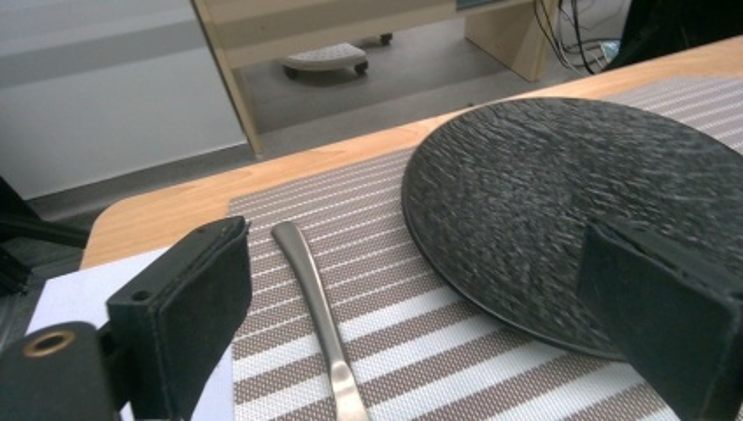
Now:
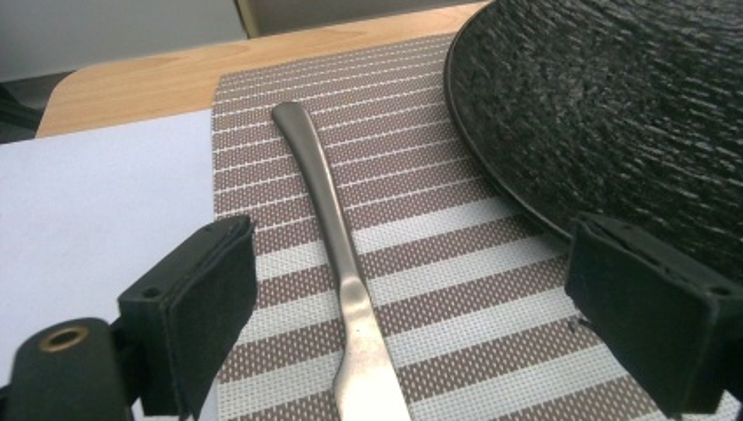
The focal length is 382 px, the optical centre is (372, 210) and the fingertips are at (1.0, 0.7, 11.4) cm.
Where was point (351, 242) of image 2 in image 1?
[338, 332]
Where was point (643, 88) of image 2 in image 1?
[558, 185]
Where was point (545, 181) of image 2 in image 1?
[482, 271]
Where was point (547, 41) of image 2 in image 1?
[482, 154]
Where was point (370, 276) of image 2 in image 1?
[354, 359]
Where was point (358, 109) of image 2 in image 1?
[339, 222]
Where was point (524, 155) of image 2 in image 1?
[466, 251]
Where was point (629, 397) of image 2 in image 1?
out of view
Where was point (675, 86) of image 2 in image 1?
[582, 182]
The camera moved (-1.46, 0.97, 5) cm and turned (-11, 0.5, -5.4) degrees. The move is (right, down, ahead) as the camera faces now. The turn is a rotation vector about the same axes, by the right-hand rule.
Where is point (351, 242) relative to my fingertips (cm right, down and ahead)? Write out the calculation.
In image 1: (338, 332)
Lens distortion: small
Corrected for the turn = (338, 332) rotated by (11, -0.5, 5.4) degrees = (329, 251)
Parallax in x = 329 - 351 = -22 px
Pixels from centre = 329 - 372 = -43 px
Depth = (focal length * move right - pixels from centre * move ahead) / parallax = (382 * (-1.46) - (-43) * 5) / (-22) = (-557.72 - (-215)) / (-22) = -342.72 / (-22) = 15.6 cm
Right of the camera = (x - centre x) * depth / focal length = (351 - 372) * 15.6 / 382 = -0.9 cm
Down from the camera = (y - centre y) * depth / focal length = (242 - 210) * 15.6 / 382 = 1.3 cm
Offset = (right, down, depth) - fingertips = (-0.9, 1.3, 15.6) - (1.0, 0.7, 11.4) = (-1.9, 0.6, 4.2) cm
If I closed now, would that point be between the fingertips? no
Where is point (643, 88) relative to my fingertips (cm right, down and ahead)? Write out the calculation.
In image 1: (558, 185)
Lens distortion: small
Corrected for the turn = (558, 185) rotated by (11, -0.5, 5.4) degrees = (564, 128)
Parallax in x = 564 - 643 = -79 px
Pixels from centre = 564 - 372 = 192 px
Depth = (focal length * move right - pixels from centre * move ahead) / parallax = (382 * (-1.46) - 192 * 5) / (-79) = (-557.72 - 960) / (-79) = -1517.72 / (-79) = 19.2 cm
Right of the camera ≈ 13.8 cm
Down from the camera ≈ -6.2 cm
Offset = (right, down, depth) - fingertips = (13.8, -6.2, 19.2) - (1.0, 0.7, 11.4) = (12.8, -6.9, 7.8) cm
If I closed now, would that point be between the fingertips? no
